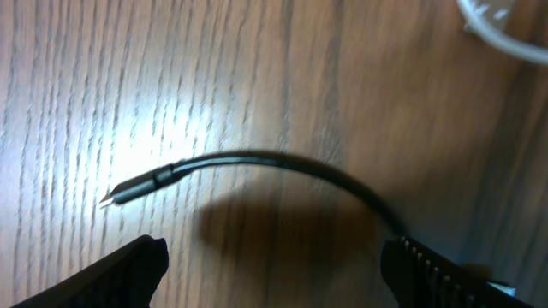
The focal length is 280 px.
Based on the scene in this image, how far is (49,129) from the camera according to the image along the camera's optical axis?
0.111 m

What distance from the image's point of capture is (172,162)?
109 mm

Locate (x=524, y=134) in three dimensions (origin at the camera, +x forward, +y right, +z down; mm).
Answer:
(100, 90, -7)

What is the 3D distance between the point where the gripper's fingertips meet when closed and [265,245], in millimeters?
17

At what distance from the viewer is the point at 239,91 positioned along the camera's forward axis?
10.5 cm

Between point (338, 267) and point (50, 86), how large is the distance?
0.135 m

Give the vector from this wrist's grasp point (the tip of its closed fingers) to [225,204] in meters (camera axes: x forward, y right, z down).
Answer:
(0.015, -0.019, -0.014)

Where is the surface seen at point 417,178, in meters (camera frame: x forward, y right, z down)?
(0.104, 0.053, 0.009)

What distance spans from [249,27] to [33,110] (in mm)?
93

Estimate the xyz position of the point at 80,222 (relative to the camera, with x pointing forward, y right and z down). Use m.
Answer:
(0.115, -0.081, 0.029)

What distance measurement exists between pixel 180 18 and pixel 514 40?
0.120 m

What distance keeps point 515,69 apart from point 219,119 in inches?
4.26

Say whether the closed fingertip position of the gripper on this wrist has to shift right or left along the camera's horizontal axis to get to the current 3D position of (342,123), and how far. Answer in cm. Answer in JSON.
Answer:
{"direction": "right", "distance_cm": 2.5}

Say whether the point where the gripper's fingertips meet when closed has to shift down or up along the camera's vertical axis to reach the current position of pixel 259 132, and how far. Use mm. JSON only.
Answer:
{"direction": "up", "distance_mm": 42}

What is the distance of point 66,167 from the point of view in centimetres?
11.3

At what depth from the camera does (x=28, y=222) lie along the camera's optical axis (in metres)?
0.117

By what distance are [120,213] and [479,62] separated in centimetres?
14.9

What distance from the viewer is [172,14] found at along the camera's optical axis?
4.04 inches

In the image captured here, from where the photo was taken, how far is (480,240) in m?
0.106

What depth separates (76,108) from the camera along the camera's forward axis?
10.9cm

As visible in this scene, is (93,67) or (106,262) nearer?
(106,262)

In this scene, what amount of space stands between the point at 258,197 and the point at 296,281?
3.8cm

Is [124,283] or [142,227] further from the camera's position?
[142,227]

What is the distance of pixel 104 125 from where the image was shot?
0.359ft
